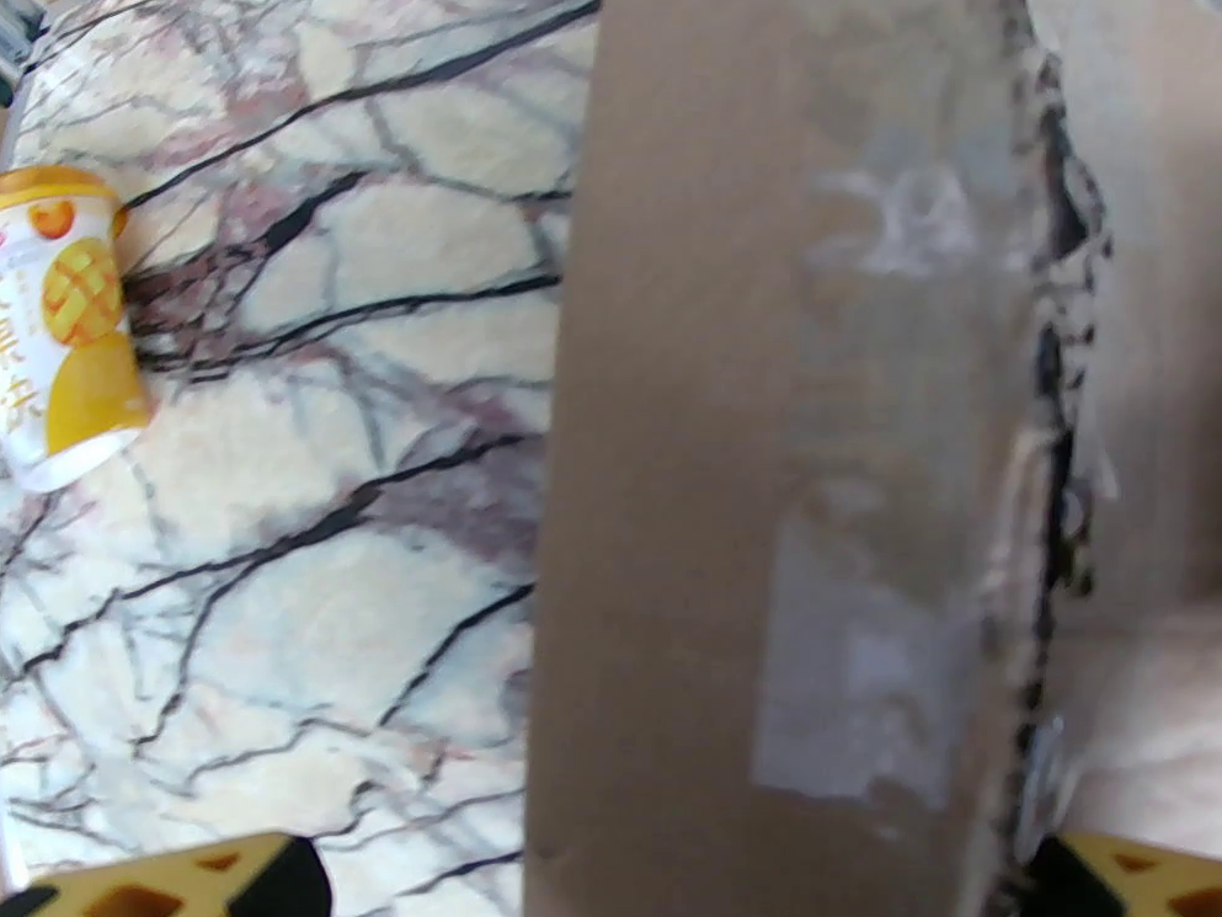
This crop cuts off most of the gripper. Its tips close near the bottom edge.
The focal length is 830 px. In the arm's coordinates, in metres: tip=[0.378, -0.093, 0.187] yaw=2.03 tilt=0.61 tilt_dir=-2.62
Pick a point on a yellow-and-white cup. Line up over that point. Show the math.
Yellow-and-white cup: at (49, 325)
Spot straight below the gripper: (660, 694)
Offset right in the picture ≈ -0.217 m
Offset up in the picture ≈ 0.120 m
Picture right, in the arm's axes = (cos(yaw), sin(yaw)) = (cos(2.03), sin(2.03)) = (-0.443, 0.896)
Picture up, in the arm's axes = (-sin(yaw), cos(yaw)) = (-0.896, -0.443)
Move = offset right · picture right + offset up · picture up = -0.217 · (-0.443, 0.896) + 0.120 · (-0.896, -0.443) = (-0.011, -0.248) m
Target = tip + move = (0.378, -0.093) + (-0.011, -0.248) = (0.367, -0.341) m
Distance to move = √((-0.011)² + (-0.248)²) = 0.248 m
Lined up before the move (within 0.02 m)? 0.248 ≥ 0.02, so no
